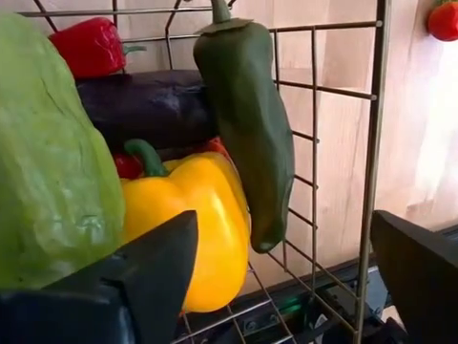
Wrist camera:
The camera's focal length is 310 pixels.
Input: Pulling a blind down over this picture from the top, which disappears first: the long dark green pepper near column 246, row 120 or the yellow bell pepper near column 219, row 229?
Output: The long dark green pepper.
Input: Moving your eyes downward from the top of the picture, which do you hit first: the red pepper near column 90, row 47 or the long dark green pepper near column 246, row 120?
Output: The red pepper.
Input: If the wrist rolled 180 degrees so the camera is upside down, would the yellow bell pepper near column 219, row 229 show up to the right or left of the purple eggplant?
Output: Left.
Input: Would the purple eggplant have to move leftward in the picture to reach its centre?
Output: No.
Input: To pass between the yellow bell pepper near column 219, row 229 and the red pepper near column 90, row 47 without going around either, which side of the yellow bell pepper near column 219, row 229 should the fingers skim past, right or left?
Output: Left.
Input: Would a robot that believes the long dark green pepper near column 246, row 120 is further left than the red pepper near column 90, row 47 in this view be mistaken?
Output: Yes.
